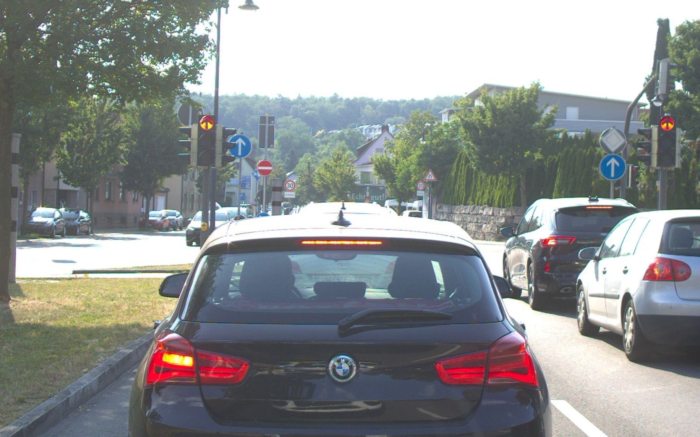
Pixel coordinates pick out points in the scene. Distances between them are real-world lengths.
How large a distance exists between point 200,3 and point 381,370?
12339 millimetres

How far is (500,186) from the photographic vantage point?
2777 inches

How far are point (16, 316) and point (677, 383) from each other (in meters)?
8.26

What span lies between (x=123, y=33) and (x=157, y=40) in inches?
154

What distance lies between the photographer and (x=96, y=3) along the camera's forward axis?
15.3 meters

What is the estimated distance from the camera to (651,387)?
10974 mm

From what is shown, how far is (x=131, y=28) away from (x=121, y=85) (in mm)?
1116

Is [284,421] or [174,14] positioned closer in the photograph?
[284,421]

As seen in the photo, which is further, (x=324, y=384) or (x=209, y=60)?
(x=209, y=60)

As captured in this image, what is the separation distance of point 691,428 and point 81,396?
4.29 metres

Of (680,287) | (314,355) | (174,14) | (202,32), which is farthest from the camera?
(202,32)

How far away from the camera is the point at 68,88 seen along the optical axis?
16.1 m

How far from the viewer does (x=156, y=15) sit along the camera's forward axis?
16671mm

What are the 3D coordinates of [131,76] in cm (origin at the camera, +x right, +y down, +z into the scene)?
(-285, -183, 1703)

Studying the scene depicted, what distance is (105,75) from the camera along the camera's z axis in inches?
642

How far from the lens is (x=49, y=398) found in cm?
919

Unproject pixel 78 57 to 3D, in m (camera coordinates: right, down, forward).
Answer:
(-3.27, -1.93, 15.76)

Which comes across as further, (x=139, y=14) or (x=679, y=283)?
(x=139, y=14)

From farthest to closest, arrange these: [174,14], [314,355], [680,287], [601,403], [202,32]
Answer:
1. [202,32]
2. [174,14]
3. [680,287]
4. [601,403]
5. [314,355]

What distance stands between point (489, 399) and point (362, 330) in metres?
0.55

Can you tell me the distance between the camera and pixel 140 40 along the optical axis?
16169 mm

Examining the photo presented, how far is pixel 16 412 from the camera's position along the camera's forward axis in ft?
28.1

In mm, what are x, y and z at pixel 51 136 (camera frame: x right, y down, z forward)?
(-14132, -3874, 61755)
